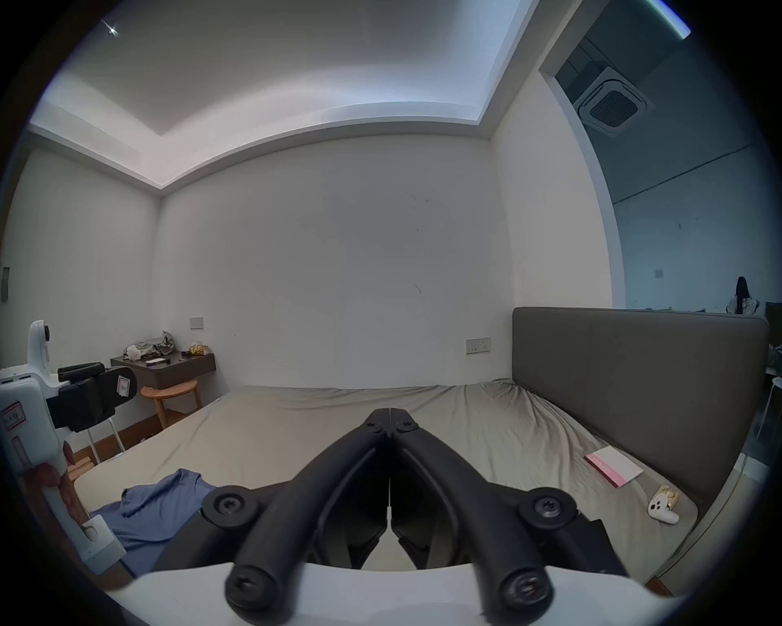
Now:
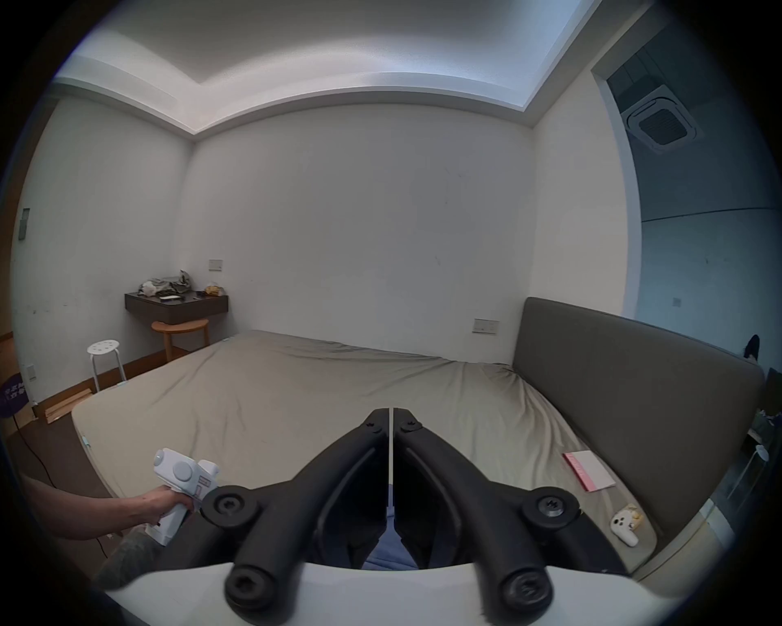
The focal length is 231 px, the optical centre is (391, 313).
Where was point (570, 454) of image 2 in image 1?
[591, 455]
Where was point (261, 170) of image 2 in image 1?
[231, 222]
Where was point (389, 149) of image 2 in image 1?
[354, 185]
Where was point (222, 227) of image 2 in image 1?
[199, 283]
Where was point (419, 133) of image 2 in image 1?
[381, 164]
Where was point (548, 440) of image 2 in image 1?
[565, 446]
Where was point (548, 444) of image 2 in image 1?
[566, 450]
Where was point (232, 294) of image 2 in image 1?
[218, 351]
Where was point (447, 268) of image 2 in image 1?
[430, 295]
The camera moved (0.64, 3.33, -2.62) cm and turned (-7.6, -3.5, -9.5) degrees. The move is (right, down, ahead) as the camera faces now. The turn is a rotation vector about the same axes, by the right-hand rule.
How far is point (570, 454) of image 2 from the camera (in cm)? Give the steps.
Match in image 1: (591, 455)
Lens distortion: too large to triangulate
Depth by eye ≈ 56.3 cm
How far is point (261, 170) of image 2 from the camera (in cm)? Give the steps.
Match in image 1: (231, 222)
Lens distortion: too large to triangulate
Depth by eye ≈ 145.2 cm
